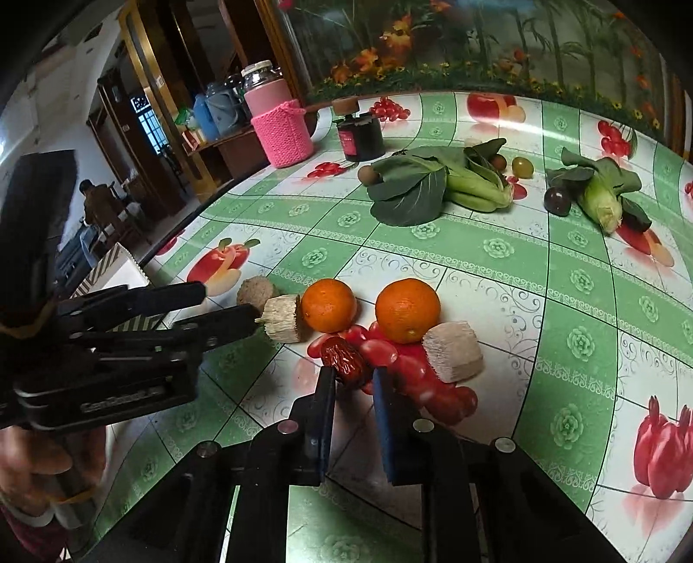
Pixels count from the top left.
[request] Say the depth of point [386, 308].
[reply] The scene depth at point [386, 308] is 12.5 cm.
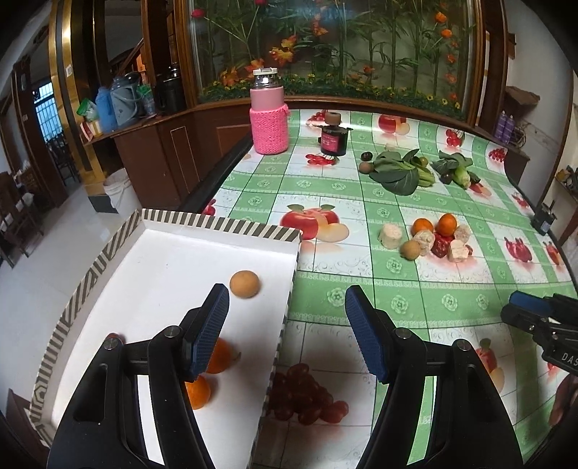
[request] Say the depth of point [324, 301].
[reply] The scene depth at point [324, 301] is 21.3 cm.
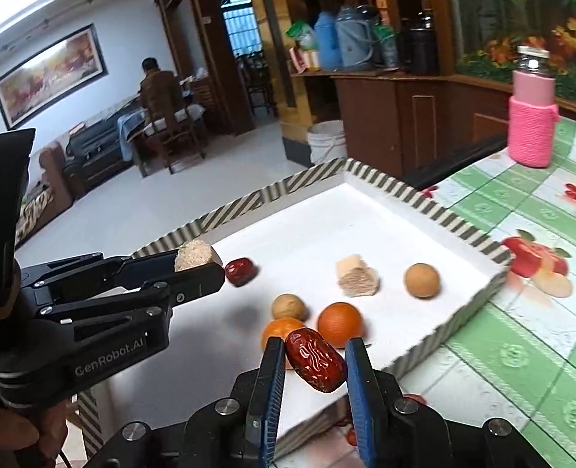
[request] Say the depth of point [364, 377].
[reply] The scene depth at point [364, 377] is 8.7 cm.
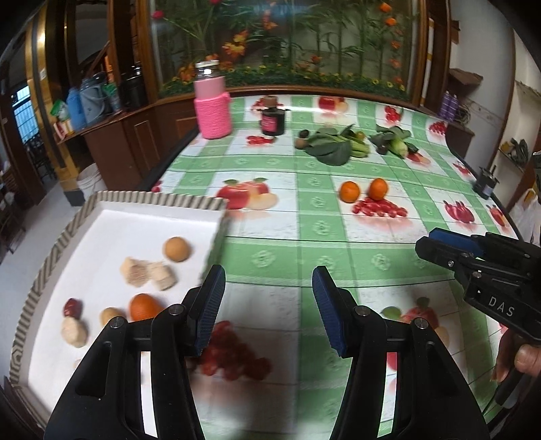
[request] Say the depth of point [229, 330].
[reply] The scene depth at point [229, 330] is 16.4 cm.
